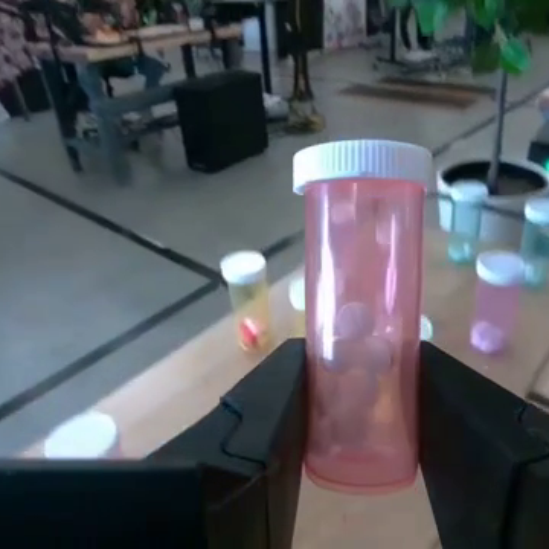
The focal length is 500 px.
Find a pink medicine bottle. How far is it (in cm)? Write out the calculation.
Pixel: (359, 177)
Opposite edges: (362, 140), (376, 492)
Span in the image = √((376 − 362)² + (492 − 140)²) = 352 px
Actual span ≈ 6.5 cm
Depth = focal length × actual span ÷ span in the image = 500 × 6.5 ÷ 352 = 9.2 cm
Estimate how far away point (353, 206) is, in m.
0.09
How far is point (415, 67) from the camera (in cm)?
589.7
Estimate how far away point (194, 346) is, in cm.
33.0
